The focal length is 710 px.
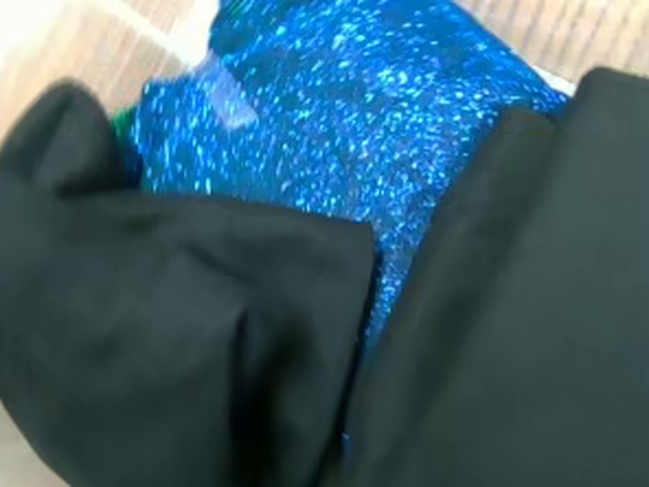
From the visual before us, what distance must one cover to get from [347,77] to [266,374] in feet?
0.36

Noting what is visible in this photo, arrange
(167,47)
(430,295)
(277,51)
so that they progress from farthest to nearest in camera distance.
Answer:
(167,47)
(277,51)
(430,295)

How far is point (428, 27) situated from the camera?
0.25 m

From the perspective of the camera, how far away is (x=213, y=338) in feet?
0.63

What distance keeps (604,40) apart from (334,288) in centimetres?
16.1

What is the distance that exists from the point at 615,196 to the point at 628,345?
48 millimetres

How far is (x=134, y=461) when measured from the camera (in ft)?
0.67

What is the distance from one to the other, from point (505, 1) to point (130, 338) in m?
0.22

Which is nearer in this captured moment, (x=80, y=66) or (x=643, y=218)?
(x=643, y=218)

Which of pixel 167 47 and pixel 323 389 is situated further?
pixel 167 47

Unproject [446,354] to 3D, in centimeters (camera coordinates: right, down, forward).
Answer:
(3.9, 3.6, 23.1)

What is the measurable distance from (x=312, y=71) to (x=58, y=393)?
14.2 cm

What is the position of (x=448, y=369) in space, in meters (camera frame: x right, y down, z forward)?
(0.040, 0.041, 0.230)

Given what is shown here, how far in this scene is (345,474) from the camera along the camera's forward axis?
231 mm

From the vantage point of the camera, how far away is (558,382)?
0.726 ft

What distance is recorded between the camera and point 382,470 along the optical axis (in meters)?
0.23

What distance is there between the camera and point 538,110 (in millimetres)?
242

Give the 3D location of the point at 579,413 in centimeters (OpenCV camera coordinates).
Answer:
(7.9, 5.2, 21.8)

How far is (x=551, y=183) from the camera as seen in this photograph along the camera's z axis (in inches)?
9.24

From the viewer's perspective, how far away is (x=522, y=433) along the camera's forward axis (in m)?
0.22

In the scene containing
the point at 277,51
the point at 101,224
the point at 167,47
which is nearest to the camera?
the point at 101,224

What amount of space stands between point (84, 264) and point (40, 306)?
1.7cm

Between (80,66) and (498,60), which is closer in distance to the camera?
(498,60)
